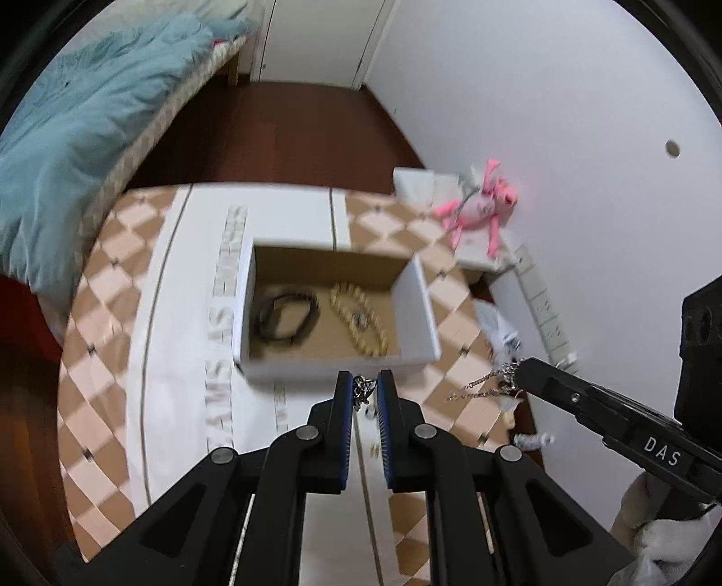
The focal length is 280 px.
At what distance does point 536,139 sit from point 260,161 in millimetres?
1106

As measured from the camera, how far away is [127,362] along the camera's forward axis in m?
0.213

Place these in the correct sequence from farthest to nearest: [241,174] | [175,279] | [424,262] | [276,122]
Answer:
[276,122]
[241,174]
[424,262]
[175,279]

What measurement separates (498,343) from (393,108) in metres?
1.591

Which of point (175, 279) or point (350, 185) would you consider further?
point (350, 185)

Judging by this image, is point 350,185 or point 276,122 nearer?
point 350,185

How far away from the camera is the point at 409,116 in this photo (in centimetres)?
131.4

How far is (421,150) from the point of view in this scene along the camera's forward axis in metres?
1.275

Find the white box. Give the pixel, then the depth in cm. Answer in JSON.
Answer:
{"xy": [420, 311], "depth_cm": 28.2}

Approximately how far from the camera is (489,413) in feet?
1.033

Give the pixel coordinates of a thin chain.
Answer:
(481, 388)

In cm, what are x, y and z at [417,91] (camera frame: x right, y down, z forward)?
(30.7, -120.7, 118.7)

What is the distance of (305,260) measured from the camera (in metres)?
0.285

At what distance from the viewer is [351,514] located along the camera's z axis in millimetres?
218

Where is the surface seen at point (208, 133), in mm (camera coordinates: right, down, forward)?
(-809, -908, 1076)

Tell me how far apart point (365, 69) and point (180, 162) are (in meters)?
1.732

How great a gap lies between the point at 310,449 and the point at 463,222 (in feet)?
3.042

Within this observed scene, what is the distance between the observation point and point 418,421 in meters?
0.087

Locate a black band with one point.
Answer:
(284, 316)

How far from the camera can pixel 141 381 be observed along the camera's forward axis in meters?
0.212
